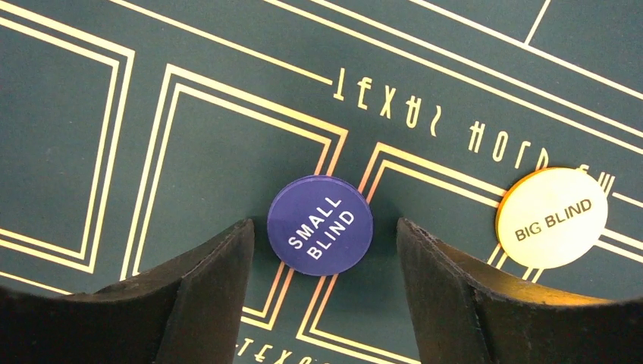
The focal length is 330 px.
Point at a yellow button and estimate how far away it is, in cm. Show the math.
Location: (552, 208)
Edges: (496, 218), (606, 218)
Span in pixels = 606 - 496 = 110 px
Actual span: about 4.9 cm
Depth = focal length * actual span / span in pixels = 330 * 4.9 / 110 = 14.7 cm
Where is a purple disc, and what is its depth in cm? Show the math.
Location: (320, 216)
Edges: (268, 225), (372, 225)
Span in pixels = 372 - 268 = 104 px
Actual span: about 4.7 cm
Depth = focal length * actual span / span in pixels = 330 * 4.7 / 104 = 14.9 cm
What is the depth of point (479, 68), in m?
0.13
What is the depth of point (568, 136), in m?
0.14
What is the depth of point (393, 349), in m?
0.17
